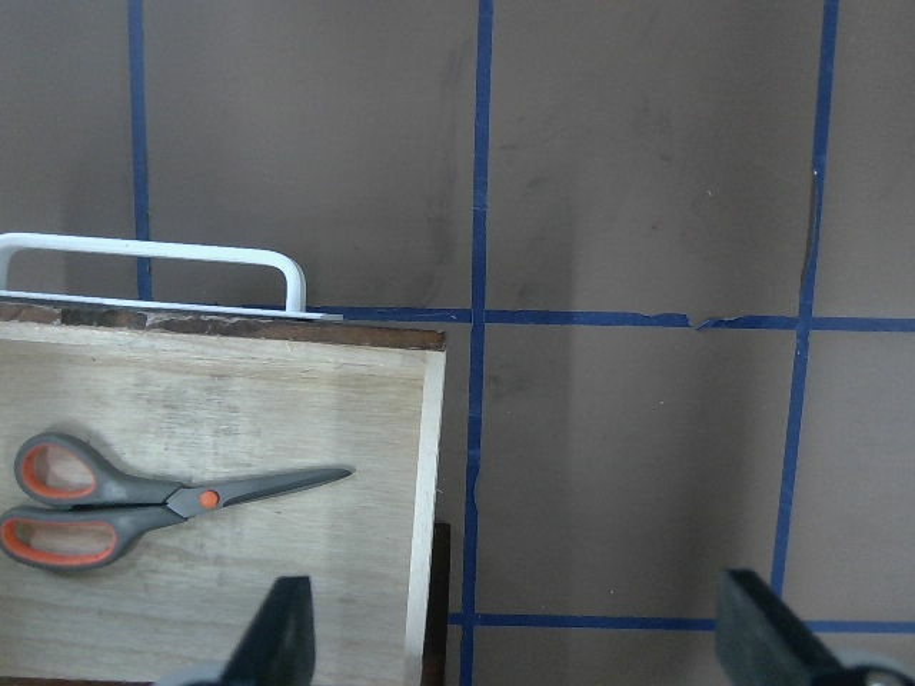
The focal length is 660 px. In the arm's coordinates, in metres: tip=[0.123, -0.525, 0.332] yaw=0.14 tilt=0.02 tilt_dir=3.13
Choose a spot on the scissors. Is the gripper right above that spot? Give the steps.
Scissors: pixel (106, 508)
Going straight down, the gripper lands at: (487, 381)
Error right in the picture ~ -0.214 m
Error up in the picture ~ -0.049 m
Picture right, in the arm's axes = (cos(yaw), sin(yaw)) = (cos(0.14), sin(0.14)) = (0.990, 0.140)
Picture up, in the arm's axes = (-sin(yaw), cos(yaw)) = (-0.140, 0.990)
Move = error right * picture right + error up * picture up = -0.214 * (0.990, 0.140) + (-0.049) * (-0.140, 0.990) = (-0.205, -0.078) m
New position = tip + move = (0.123, -0.525) + (-0.205, -0.078) = (-0.082, -0.603) m
Length of the move = sqrt((-0.205)**2 + (-0.078)**2) = 0.219 m
Lined up (within 0.02 m)? 0.219 >= 0.02, so no
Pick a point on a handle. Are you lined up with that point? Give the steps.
Handle: pixel (49, 539)
Going straight down, the gripper lands at: (487, 381)
Error right in the picture ~ -0.247 m
Error up in the picture ~ -0.067 m
Picture right, in the arm's axes = (cos(yaw), sin(yaw)) = (cos(0.14), sin(0.14)) = (0.990, 0.140)
Picture up, in the arm's axes = (-sin(yaw), cos(yaw)) = (-0.140, 0.990)
Move = error right * picture right + error up * picture up = -0.247 * (0.990, 0.140) + (-0.067) * (-0.140, 0.990) = (-0.235, -0.101) m
New position = tip + move = (0.123, -0.525) + (-0.235, -0.101) = (-0.112, -0.626) m
Length of the move = sqrt((-0.235)**2 + (-0.101)**2) = 0.256 m
Lined up (within 0.02 m)? 0.256 >= 0.02, so no
